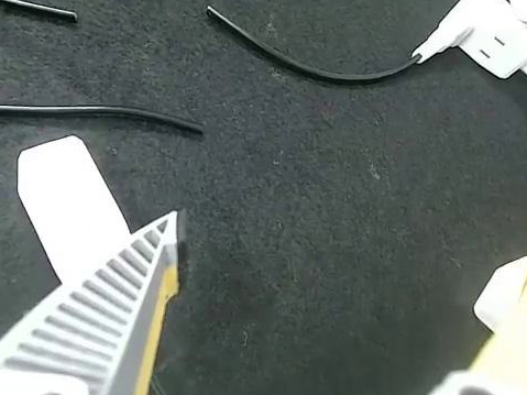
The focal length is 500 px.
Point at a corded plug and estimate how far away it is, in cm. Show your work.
Pixel: (482, 24)
Edge pixels: (445, 17), (511, 74)
Apparent size = sqrt((511 - 445)**2 + (74 - 17)**2) = 87 px
True size ~ 4.9 cm
Depth = focal length * true size / apparent size = 500 * 4.9 / 87 = 28.2 cm
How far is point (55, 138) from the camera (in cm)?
19.3
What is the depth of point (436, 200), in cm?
23.1
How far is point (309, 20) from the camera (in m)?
0.27
